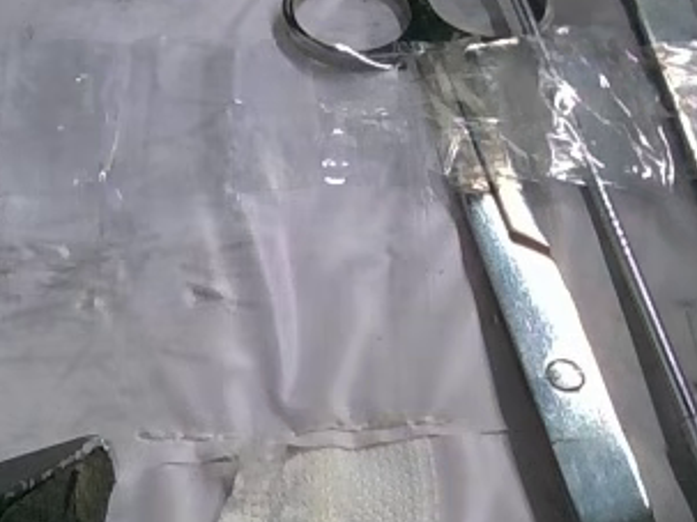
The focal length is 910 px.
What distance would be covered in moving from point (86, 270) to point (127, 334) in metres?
0.012

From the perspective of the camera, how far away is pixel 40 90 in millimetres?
142

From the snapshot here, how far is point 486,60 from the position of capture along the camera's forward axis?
0.148m

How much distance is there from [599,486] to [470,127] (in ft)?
0.197

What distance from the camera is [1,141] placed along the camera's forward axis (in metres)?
0.135

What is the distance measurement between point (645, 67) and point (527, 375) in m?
0.066

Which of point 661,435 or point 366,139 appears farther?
point 366,139

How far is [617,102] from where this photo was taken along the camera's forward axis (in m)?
0.144

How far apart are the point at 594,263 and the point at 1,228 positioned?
81 millimetres

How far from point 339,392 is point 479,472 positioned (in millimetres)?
19

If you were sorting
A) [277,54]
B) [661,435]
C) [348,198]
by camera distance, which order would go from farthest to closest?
[277,54], [348,198], [661,435]

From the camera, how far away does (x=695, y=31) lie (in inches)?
6.11

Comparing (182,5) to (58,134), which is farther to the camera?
(182,5)

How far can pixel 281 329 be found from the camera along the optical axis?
114mm

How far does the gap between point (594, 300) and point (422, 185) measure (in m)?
0.029

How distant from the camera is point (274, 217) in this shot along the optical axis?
126 millimetres

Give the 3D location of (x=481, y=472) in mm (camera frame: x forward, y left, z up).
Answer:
(102, -15, -24)

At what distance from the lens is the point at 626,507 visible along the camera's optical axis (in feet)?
0.322

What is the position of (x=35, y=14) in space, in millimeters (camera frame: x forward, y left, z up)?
(155, 52, 41)

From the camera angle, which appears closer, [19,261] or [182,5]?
[19,261]

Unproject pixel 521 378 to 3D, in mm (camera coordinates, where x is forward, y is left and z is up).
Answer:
(110, -21, -14)

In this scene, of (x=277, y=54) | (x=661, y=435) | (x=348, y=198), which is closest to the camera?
(x=661, y=435)

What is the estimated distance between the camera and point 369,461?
10.2 cm
